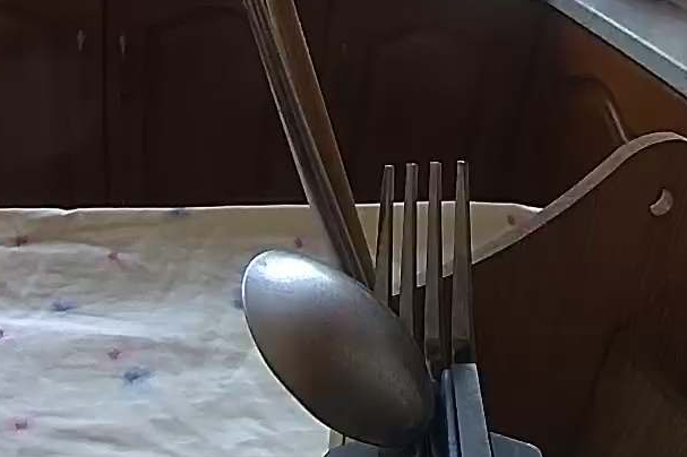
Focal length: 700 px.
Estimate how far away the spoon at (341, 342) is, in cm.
10.5
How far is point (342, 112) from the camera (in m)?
1.140
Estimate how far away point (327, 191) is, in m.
0.128
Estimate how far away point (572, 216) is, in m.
0.154
